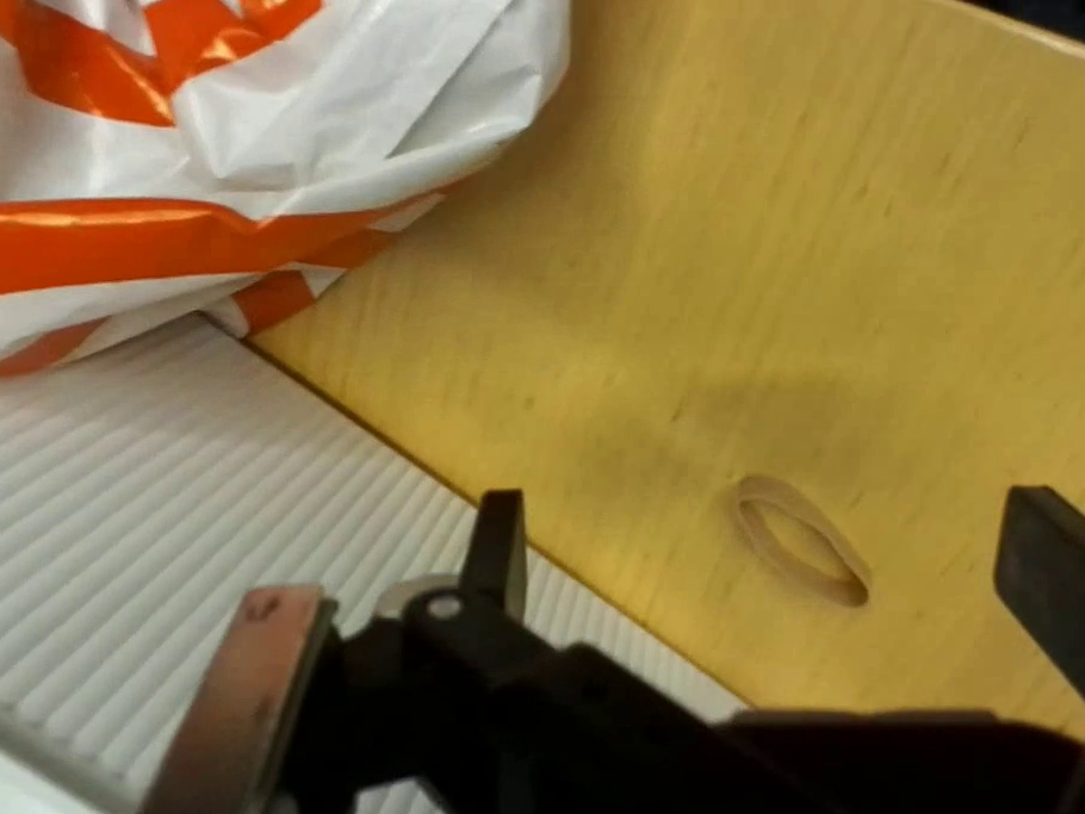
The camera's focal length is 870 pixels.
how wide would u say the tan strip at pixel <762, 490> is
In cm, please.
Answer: 2.5 cm
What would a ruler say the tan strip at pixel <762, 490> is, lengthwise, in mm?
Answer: 61 mm
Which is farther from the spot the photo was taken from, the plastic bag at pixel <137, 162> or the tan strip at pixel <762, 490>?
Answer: The tan strip
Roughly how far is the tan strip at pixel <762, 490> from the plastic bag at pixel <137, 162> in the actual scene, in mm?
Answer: 201 mm
